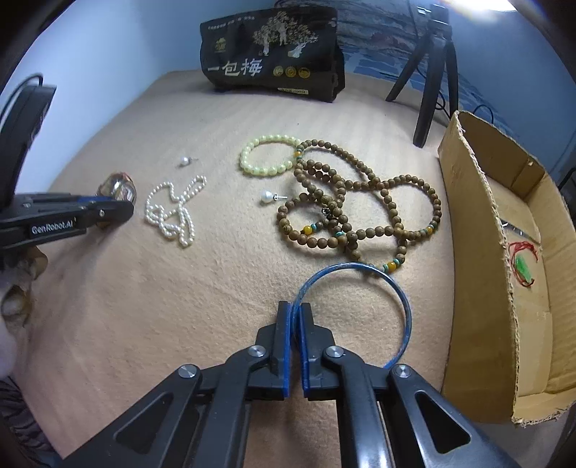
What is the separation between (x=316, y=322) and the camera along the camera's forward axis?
0.394 feet

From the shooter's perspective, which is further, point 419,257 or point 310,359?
point 419,257

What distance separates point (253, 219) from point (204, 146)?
0.124 meters

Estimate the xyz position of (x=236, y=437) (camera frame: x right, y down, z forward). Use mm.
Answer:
(-14, 49, 42)

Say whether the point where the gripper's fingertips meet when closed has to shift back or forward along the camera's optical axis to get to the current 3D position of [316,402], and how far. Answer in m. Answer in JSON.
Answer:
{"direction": "back", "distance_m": 0.031}

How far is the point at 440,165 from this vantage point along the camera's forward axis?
189 mm

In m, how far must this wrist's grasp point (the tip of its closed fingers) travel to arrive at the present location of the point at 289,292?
0.012

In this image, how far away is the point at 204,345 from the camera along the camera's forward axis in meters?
0.115

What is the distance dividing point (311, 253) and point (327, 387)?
88 mm

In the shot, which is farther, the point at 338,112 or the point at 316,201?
the point at 338,112

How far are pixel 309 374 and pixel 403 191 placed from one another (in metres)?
0.161

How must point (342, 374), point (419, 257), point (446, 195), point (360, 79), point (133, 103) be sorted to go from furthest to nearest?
point (133, 103) → point (360, 79) → point (446, 195) → point (419, 257) → point (342, 374)

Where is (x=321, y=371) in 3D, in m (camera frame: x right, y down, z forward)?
(0.012, 0.045, 0.073)

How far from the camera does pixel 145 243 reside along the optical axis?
0.499 ft

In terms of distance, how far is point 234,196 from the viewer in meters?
0.169

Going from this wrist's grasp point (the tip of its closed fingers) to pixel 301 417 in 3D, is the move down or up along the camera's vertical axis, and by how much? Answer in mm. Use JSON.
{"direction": "down", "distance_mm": 53}

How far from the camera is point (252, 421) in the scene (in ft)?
0.308

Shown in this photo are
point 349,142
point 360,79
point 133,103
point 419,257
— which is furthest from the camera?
point 133,103

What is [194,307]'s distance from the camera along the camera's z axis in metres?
0.126

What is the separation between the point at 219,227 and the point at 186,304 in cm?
6.0

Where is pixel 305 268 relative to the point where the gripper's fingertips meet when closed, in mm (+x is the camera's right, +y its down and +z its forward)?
(9, -25, 7)

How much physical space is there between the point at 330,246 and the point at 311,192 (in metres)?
0.044

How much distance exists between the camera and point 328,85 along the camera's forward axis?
23.5cm

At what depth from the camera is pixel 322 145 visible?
192mm

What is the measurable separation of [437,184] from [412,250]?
9.0 centimetres

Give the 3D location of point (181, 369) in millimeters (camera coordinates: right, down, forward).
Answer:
(-39, 43, 65)
